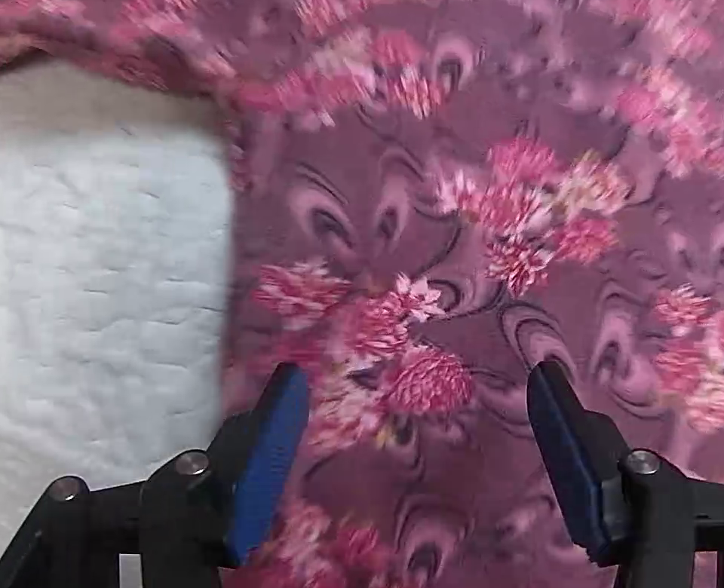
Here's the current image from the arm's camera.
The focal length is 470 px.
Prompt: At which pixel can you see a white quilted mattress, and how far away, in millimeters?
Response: [26, 271], 137 millimetres

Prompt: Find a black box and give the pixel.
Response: Can't see any black box

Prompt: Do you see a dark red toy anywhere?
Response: No

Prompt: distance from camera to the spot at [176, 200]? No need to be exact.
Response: ~141 millimetres

